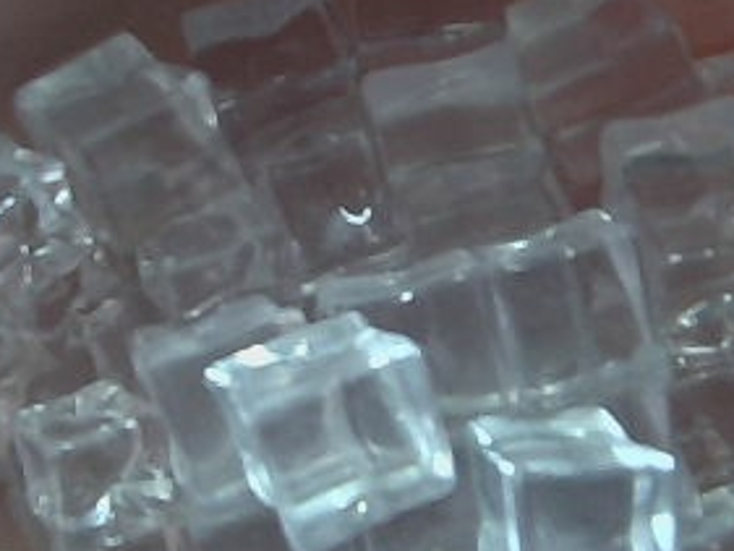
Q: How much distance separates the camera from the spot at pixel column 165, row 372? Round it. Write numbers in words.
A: seventeen centimetres
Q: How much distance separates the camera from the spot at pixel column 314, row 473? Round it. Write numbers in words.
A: fifteen centimetres
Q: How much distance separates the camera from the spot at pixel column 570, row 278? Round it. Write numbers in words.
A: seventeen centimetres
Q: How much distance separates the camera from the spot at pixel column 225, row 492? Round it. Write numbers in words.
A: seventeen centimetres
